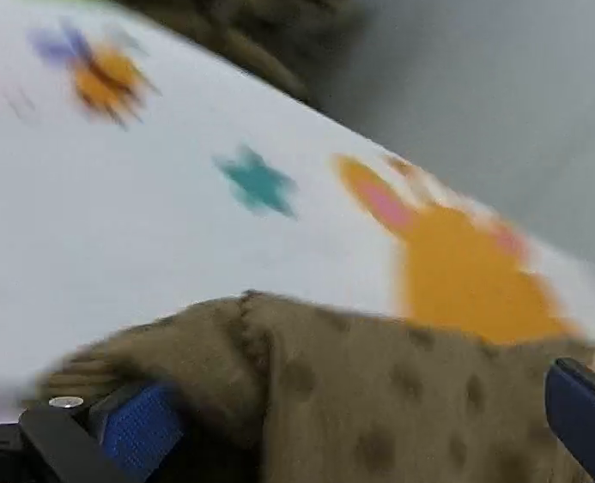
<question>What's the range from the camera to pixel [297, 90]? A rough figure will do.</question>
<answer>Around 62 inches</answer>
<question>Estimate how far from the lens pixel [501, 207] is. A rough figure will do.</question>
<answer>Around 44 inches</answer>
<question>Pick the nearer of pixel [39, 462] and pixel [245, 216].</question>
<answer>Pixel [39, 462]</answer>
